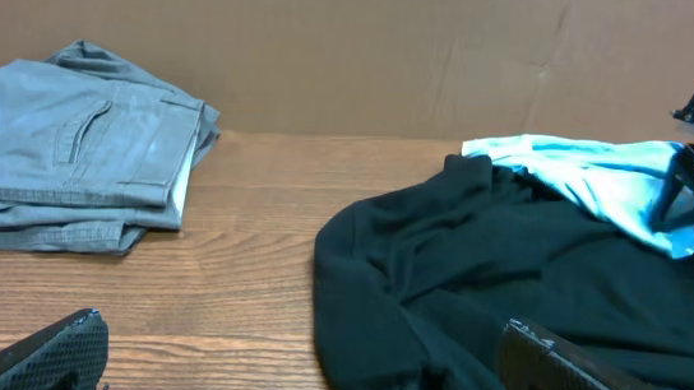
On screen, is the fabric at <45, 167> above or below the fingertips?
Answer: above
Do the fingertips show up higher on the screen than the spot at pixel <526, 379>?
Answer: yes
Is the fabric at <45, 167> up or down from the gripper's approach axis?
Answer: down
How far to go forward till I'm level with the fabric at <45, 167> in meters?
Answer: roughly 0.274 m
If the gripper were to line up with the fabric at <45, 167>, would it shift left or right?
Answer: left
